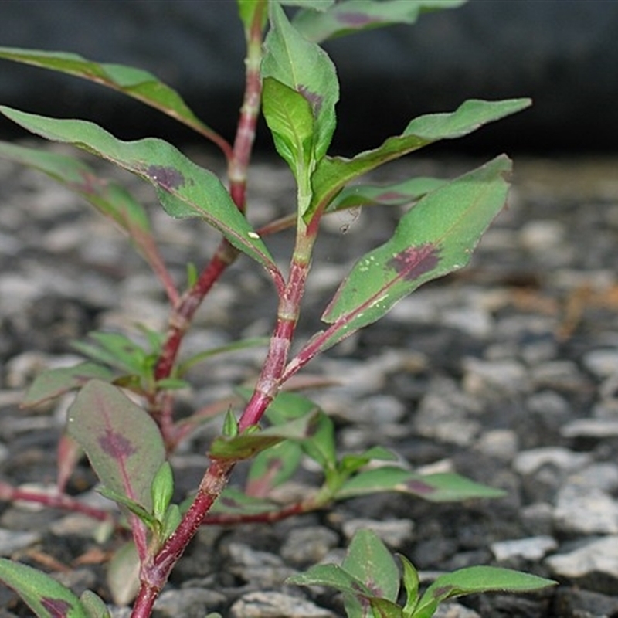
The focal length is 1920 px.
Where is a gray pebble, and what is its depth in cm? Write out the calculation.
Pixel: (524, 548)
Endpoints: (492, 551), (557, 544)
Span in the image = sqrt((557 - 492)**2 + (551 - 544)**2) = 65 px
True span ~ 1.3 cm
Depth = focal length * true span / span in the image = 1920 * 1.3 / 65 = 38.4 cm
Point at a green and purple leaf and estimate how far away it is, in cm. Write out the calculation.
Pixel: (414, 252)
Endpoints: (287, 370), (510, 166)
Span in the image = sqrt((510 - 287)**2 + (370 - 166)**2) = 302 px
True span ~ 4.9 cm
Depth = focal length * true span / span in the image = 1920 * 4.9 / 302 = 31.2 cm
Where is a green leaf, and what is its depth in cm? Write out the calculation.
Pixel: (406, 144)
Endpoints: (314, 187), (528, 99)
Span in the image = sqrt((528 - 314)**2 + (187 - 99)**2) = 231 px
True span ~ 3.7 cm
Depth = focal length * true span / span in the image = 1920 * 3.7 / 231 = 30.8 cm
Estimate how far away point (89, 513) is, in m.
0.39
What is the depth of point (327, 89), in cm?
30.8
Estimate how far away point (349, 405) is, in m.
0.47
